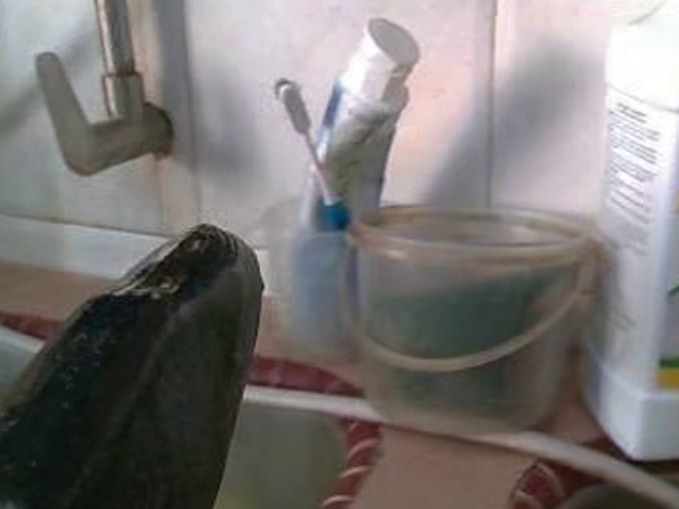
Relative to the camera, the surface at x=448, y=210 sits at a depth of 0.434 m.
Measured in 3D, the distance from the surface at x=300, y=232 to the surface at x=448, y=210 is 0.080 m.
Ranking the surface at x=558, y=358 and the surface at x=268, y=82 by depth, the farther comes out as the surface at x=268, y=82.
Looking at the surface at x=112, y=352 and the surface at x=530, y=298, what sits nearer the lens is the surface at x=112, y=352.
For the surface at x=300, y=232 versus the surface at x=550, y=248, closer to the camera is the surface at x=550, y=248.
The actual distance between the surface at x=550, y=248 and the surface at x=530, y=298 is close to 0.024 m.
